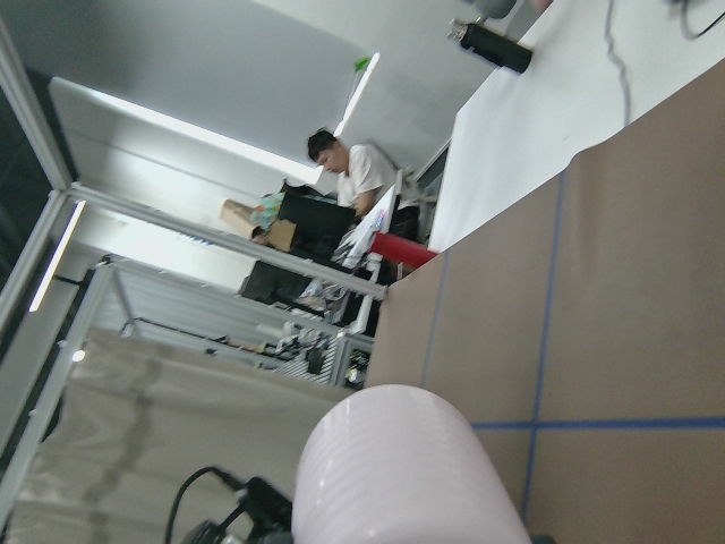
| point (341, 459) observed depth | 16 cm |
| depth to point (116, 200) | 137 cm |
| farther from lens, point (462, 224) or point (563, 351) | point (462, 224) |
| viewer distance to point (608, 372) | 61 cm |
